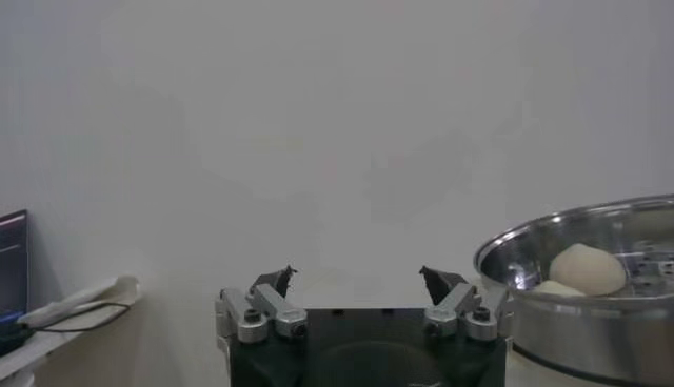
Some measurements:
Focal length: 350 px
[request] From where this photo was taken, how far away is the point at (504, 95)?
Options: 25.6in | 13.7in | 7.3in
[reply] 25.6in
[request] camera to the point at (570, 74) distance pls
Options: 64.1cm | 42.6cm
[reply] 64.1cm
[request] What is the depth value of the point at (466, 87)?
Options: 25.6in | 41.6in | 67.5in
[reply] 25.6in
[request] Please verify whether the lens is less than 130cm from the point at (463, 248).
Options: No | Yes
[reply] Yes
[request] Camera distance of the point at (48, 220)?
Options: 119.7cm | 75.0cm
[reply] 75.0cm
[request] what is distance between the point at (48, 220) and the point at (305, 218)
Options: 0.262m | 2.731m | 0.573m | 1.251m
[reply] 0.573m
